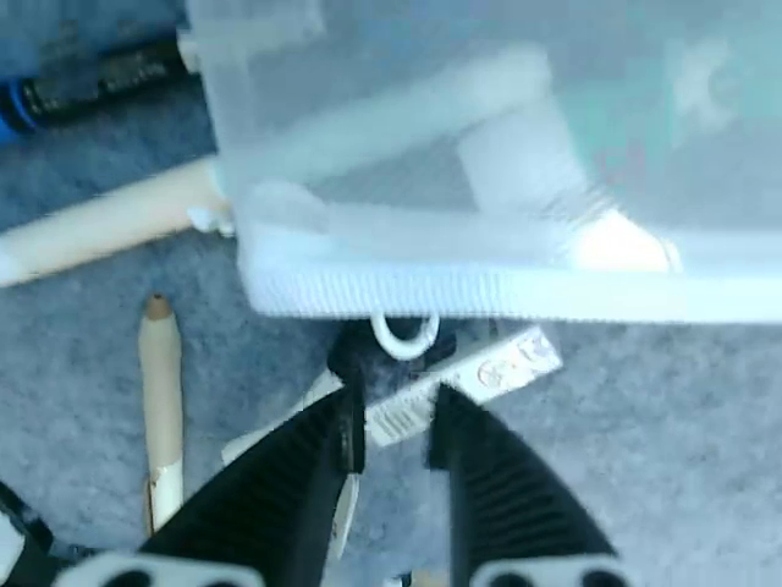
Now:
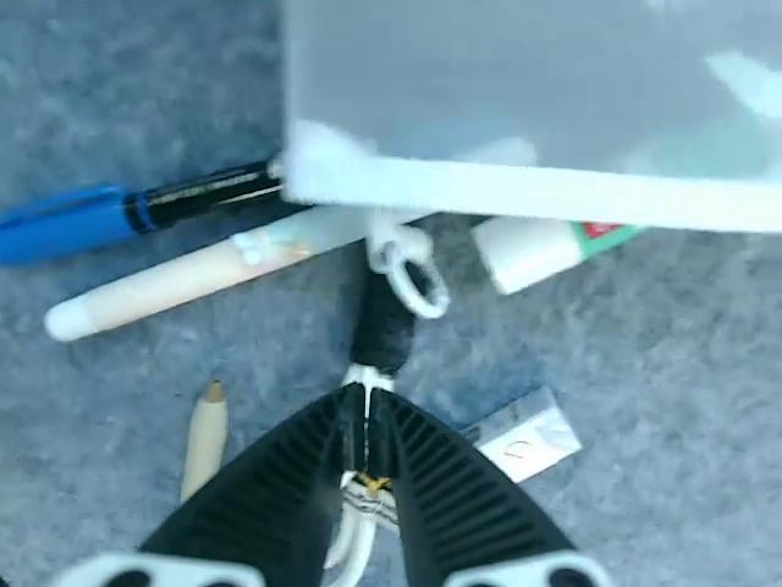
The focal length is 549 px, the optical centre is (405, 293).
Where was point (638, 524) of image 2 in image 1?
[617, 419]
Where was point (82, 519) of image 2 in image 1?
[51, 420]
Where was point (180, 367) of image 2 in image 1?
[116, 279]
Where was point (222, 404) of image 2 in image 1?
[170, 319]
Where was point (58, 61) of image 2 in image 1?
out of view
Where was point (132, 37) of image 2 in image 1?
out of view
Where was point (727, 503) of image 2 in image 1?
[713, 400]
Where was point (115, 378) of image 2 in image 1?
[47, 291]
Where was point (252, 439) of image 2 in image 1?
[211, 348]
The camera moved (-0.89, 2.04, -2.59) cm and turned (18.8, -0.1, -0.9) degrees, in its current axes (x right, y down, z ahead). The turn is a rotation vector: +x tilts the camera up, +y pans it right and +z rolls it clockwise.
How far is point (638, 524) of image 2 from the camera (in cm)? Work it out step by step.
In image 1: (617, 419)
Lens distortion: small
Corrected for the turn = (617, 419) rotated by (-18.8, 0.1, 0.9) degrees = (646, 637)
Shift in y = 637 - 524 = 113 px
Pixels from centre = 637 - 293 = 344 px
Depth = (focal length · move down - pixels from centre · move ahead) / shift = (549 · 2.04 - 344 · (-2.59)) / 113 = (1119.96 - (-890.96)) / 113 = 2010.92 / 113 = 17.8 cm
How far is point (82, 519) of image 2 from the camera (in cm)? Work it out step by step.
In image 1: (51, 420)
Lens distortion: small
Corrected for the turn = (51, 420) rotated by (-18.8, 0.1, 0.9) degrees = (-2, 627)
Shift in y = 627 - 519 = 108 px
Pixels from centre = 627 - 293 = 334 px
Depth = (focal length · move down - pixels from centre · move ahead) / shift = (549 · 2.04 - 334 · (-2.59)) / 108 = (1119.96 - (-865.06)) / 108 = 1985.02 / 108 = 18.4 cm
